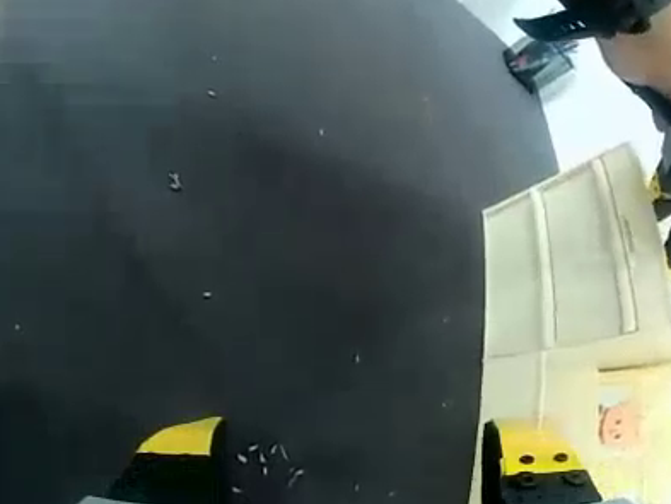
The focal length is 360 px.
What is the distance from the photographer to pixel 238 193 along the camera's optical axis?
0.616 ft

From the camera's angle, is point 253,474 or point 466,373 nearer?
point 253,474

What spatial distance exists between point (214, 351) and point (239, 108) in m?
0.14

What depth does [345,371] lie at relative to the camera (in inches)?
7.42

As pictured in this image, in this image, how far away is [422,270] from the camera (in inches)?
9.52

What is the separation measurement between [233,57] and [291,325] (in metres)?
0.18

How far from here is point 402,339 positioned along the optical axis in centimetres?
21.5

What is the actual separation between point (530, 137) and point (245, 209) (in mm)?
429

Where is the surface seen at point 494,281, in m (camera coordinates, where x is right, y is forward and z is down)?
(0.126, 0.268, 0.023)

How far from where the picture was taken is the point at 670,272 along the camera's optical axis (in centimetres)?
14.1

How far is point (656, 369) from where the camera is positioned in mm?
202

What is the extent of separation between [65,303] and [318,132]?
18.2cm

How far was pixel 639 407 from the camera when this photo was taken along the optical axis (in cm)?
19.6

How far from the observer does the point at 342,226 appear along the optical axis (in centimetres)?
21.7

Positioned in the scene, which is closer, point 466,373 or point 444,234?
point 466,373

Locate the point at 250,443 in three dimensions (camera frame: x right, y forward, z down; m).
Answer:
(-0.042, 0.150, 0.090)

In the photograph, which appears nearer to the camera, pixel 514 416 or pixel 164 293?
pixel 164 293
